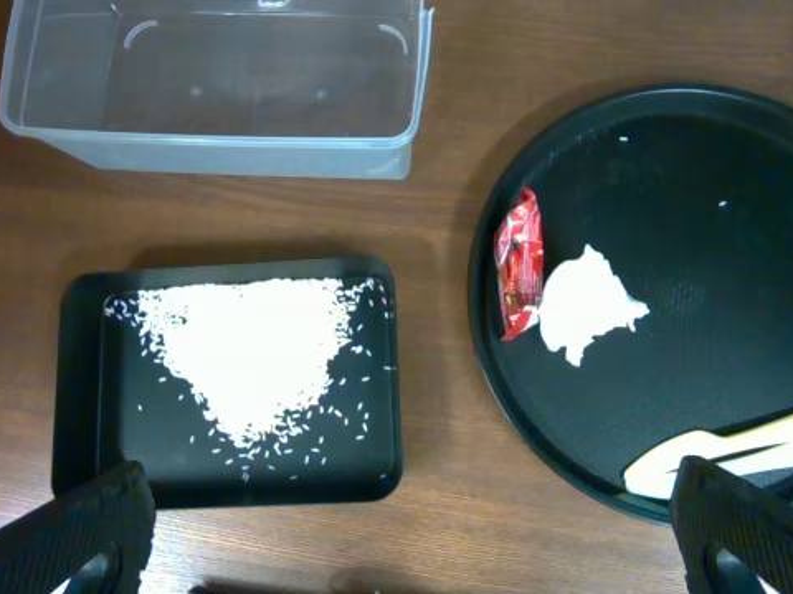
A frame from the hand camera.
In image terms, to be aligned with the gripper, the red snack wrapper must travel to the left.
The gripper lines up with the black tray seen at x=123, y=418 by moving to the left.
